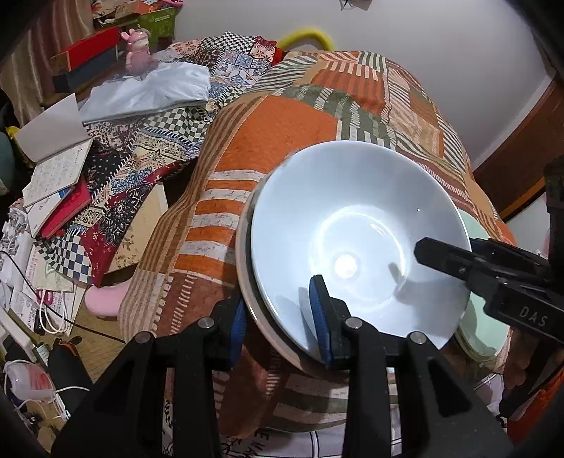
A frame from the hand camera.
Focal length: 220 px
Question: Point (221, 380) is how far from the camera?
Answer: 9.4 cm.

Question: Which object, point (382, 87) or point (278, 55), has more distance to the camera?
Answer: Point (278, 55).

Question: Is distance camera to point (98, 242) smaller than 10 cm? Reply YES or NO.
Answer: NO.

Question: Depth to point (299, 320), please.
Answer: 9.8 cm.

Question: How much farther off is point (290, 119) than point (386, 338)?
Answer: 18.4 cm.

